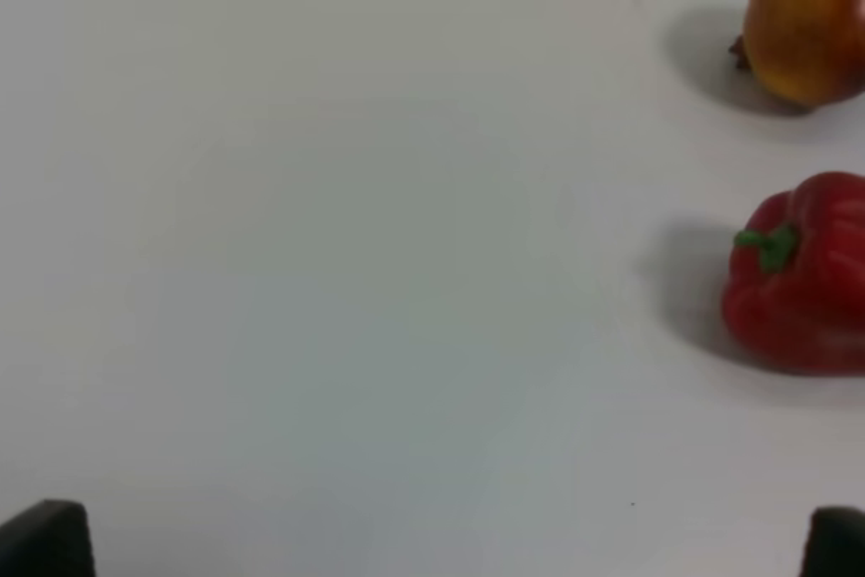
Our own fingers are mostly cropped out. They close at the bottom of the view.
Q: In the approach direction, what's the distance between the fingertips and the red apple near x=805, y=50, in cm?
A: 28.6
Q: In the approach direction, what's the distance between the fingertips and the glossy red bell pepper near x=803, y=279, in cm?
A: 18.5
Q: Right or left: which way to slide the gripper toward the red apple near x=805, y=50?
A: right
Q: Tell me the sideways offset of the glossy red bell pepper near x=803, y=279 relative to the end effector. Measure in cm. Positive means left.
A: -13.2
